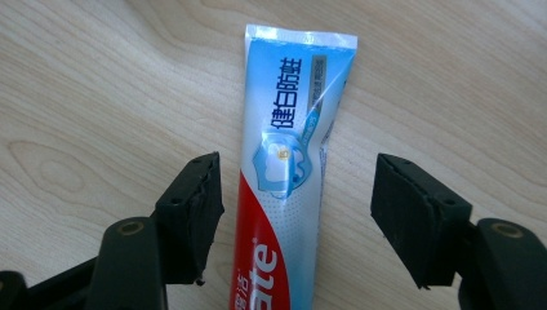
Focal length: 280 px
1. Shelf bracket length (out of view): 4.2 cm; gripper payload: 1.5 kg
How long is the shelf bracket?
4.2 cm
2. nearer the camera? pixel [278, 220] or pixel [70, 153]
pixel [278, 220]
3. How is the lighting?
Soft and fairly even
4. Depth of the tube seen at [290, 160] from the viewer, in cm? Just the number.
12
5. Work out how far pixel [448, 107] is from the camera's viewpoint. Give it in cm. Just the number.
16
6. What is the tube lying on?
The tube is lying on a light wood-grain surface.
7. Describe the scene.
A toothpaste tube in light blue, white and red lies on a pale wood-grain surface. Two black gripper fingers reach in from the lower left and lower right, one on each side of the tube. The lower end of the tube runs out of the frame.
